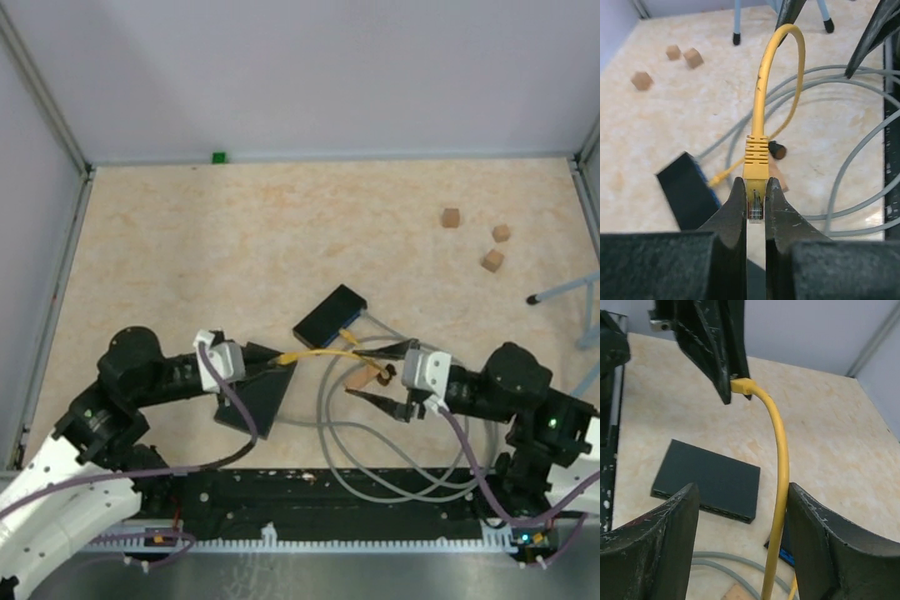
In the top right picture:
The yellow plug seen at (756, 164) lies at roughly 13.2 centimetres from the camera.
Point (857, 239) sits 3.4 centimetres from the camera.
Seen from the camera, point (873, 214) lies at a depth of 35.1 centimetres.
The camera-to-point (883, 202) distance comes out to 35.9 centimetres.
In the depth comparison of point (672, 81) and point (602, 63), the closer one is point (672, 81).
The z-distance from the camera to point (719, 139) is 48.8 centimetres.
